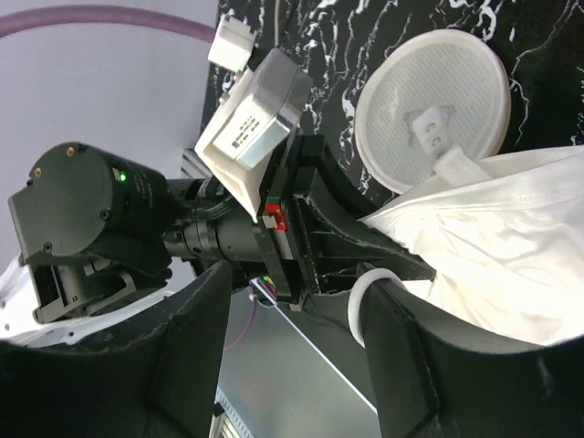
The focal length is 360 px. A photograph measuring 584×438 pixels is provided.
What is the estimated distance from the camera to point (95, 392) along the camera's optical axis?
2.11 inches

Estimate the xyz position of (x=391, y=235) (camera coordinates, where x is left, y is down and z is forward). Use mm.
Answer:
(-58, 8, 219)

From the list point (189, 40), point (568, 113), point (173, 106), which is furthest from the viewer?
point (173, 106)

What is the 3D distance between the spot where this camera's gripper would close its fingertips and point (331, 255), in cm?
8.2

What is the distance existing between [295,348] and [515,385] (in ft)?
1.880

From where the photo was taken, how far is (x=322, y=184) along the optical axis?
0.642 ft

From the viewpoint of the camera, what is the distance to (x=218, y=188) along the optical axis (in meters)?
0.212

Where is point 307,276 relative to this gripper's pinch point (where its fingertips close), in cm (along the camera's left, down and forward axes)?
(-1.0, 1.5, 8.0)

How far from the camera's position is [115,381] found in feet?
0.179

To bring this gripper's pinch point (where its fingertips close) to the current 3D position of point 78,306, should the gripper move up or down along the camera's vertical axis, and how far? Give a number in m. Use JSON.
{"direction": "down", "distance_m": 0.038}

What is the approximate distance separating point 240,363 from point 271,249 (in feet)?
1.977

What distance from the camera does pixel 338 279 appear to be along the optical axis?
0.792 ft

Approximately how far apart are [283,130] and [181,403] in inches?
4.05

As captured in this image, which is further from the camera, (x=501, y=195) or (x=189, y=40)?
(x=189, y=40)

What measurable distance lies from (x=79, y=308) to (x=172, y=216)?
0.109 metres

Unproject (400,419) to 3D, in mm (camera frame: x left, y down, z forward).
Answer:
(-26, 48, 87)

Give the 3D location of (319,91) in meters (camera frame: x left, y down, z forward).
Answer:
(-0.031, -0.170, 0.463)

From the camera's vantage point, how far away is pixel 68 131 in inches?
22.61

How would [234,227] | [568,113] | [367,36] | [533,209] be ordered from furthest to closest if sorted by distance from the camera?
[367,36]
[568,113]
[234,227]
[533,209]

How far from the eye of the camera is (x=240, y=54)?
0.165 meters

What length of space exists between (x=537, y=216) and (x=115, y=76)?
24.35 inches

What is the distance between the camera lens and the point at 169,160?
73.2 cm

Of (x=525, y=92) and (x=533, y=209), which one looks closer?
(x=533, y=209)

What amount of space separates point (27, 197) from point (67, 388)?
0.172 meters

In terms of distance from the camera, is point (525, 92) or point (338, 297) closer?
point (525, 92)

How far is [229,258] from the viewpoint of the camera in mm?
230

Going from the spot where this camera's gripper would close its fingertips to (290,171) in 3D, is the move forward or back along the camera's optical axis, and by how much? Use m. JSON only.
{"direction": "forward", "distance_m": 0.041}
